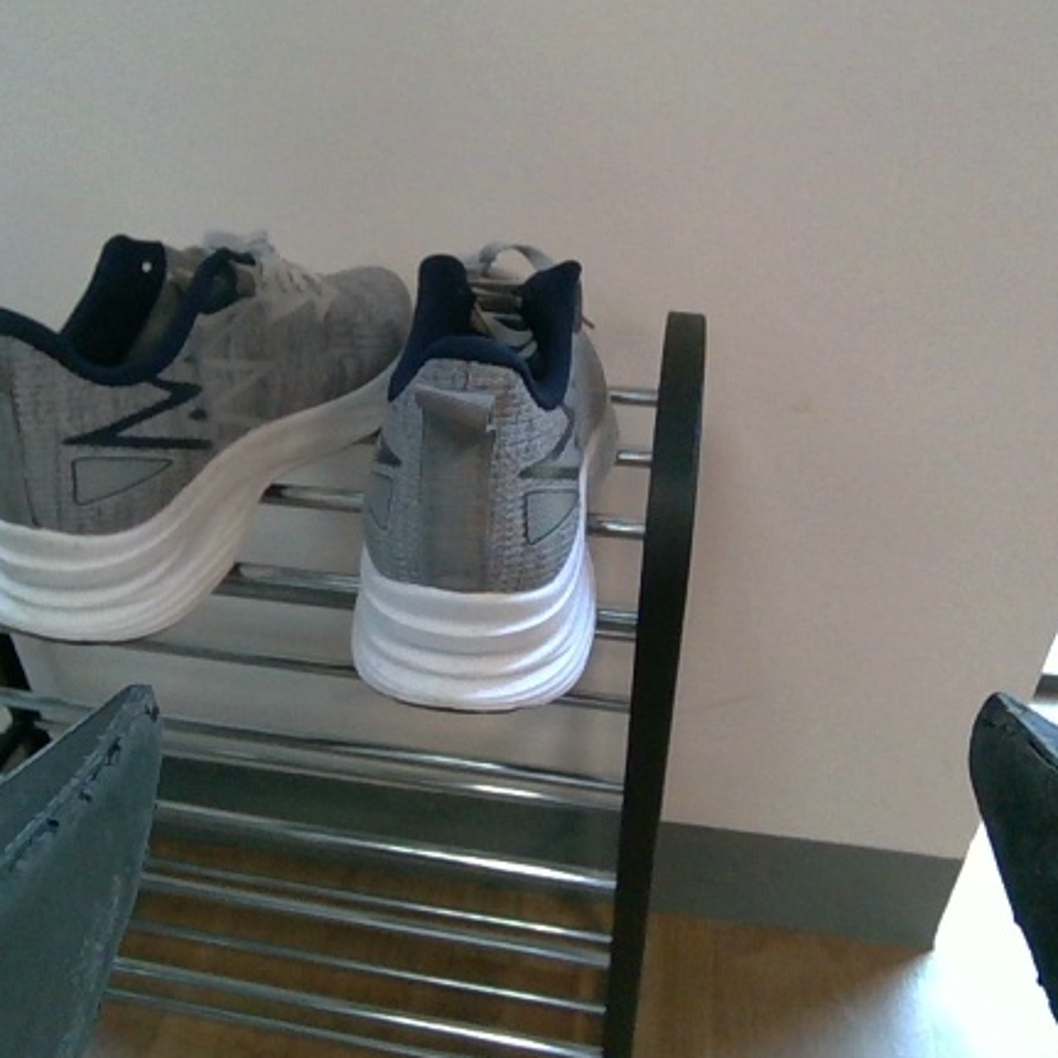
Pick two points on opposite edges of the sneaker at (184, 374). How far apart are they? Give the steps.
True size ≈ 12.5 cm
Edge pixels: (161, 244), (221, 575)
Size in pixels = √((221 − 161)² + (575 − 244)²) = 336 px
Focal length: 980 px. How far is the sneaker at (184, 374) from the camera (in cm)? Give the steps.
Depth = focal length × true size / size in pixels = 980 × 12.5 / 336 = 36.5 cm
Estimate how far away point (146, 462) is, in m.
0.34
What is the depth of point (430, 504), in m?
0.32
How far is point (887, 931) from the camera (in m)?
0.81
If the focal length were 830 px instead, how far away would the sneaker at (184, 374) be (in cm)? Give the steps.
Depth = focal length × true size / size in pixels = 830 × 12.5 / 336 = 30.9 cm
